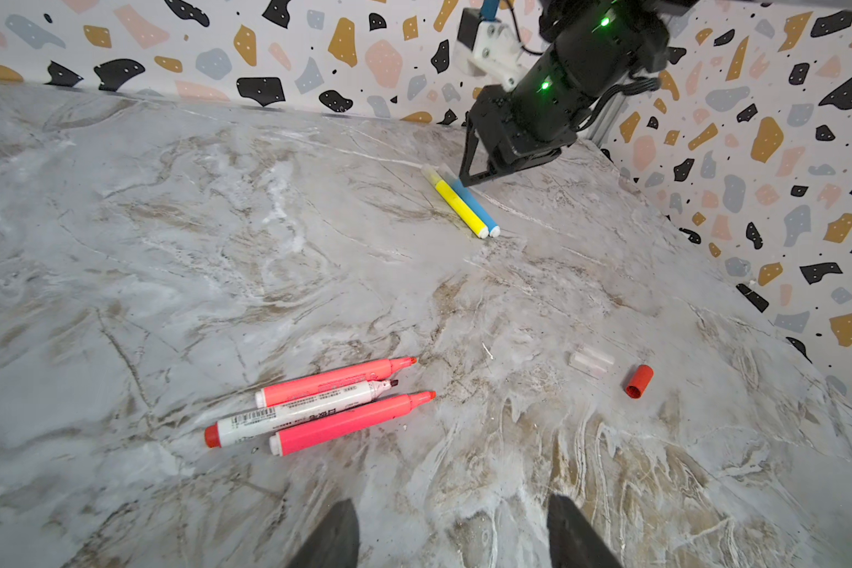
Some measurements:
If the red cap at 639,381 were picked up and set down at the white pen at 300,412, it would have traveled across the image to the left.
Pushing the red cap at 639,381 to the white pen at 300,412 moves it, in depth from the camera, closer
